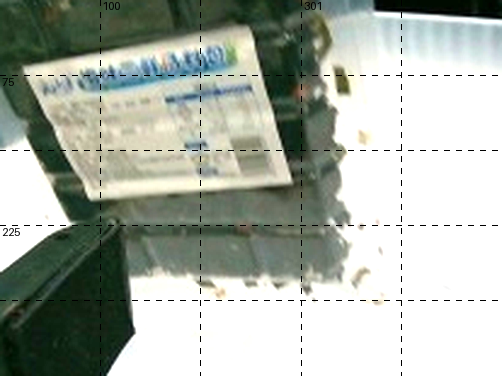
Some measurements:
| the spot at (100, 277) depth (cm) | 8.8 |
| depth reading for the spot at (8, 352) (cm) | 6.6 |
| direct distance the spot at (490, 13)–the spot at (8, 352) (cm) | 194.8 |
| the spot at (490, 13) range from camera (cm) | 171.8 |
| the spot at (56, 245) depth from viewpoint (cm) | 8.8 |
